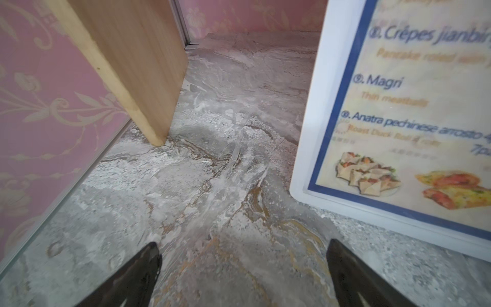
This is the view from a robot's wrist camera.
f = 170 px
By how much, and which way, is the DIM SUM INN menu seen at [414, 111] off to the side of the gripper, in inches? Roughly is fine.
3 in right
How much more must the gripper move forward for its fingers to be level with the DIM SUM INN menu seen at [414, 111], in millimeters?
about 17 mm
